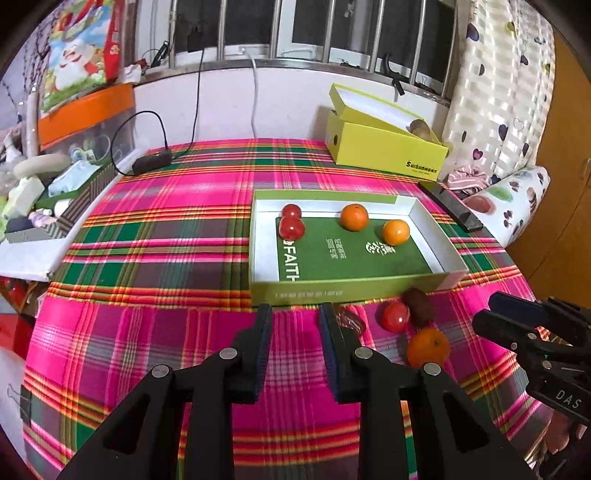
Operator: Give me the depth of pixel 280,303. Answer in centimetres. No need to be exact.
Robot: 20 cm
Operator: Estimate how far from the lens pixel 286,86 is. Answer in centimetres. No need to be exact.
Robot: 49 cm
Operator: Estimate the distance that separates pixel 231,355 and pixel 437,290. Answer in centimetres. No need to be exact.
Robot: 24 cm
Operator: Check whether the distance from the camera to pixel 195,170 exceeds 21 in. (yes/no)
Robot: no
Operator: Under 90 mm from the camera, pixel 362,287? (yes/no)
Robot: no
